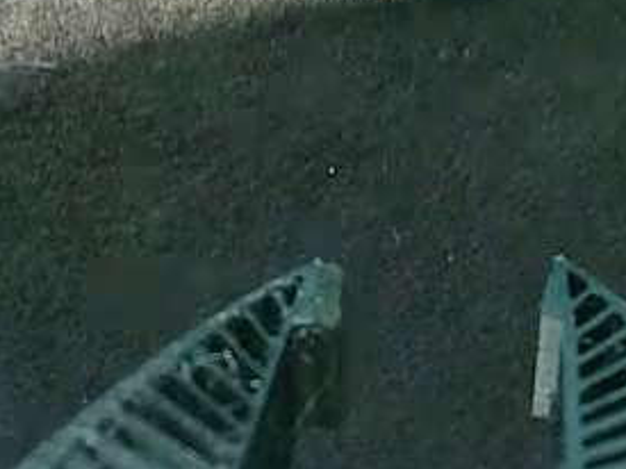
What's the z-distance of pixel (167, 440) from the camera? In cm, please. 10.3 centimetres
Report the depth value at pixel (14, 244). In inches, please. 9.4 inches
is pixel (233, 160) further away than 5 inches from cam yes
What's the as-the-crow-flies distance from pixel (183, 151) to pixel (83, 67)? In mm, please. 30 millimetres
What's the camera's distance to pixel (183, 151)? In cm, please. 23.8 centimetres
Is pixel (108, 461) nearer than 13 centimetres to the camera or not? yes
